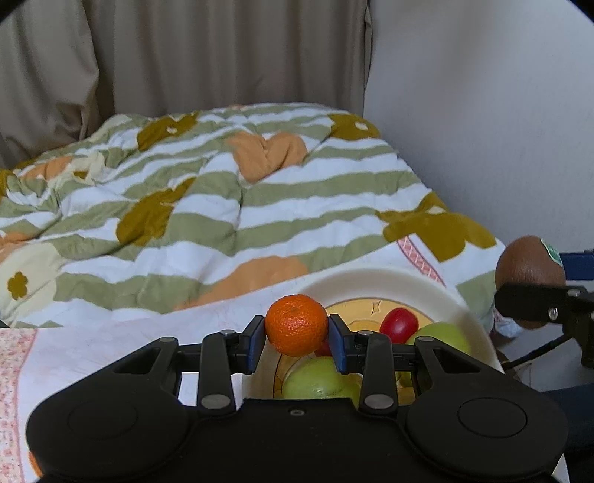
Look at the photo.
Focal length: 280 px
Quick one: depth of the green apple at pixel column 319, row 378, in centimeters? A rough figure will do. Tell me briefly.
Looks like 15 cm.
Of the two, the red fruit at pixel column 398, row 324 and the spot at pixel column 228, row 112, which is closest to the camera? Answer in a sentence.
The red fruit at pixel column 398, row 324 is in front.
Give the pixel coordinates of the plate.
column 375, row 284
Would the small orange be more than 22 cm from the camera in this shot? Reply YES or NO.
NO
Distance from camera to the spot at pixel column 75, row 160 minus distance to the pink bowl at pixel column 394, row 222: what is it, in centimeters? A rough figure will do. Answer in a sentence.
There isn't a pink bowl in this view.
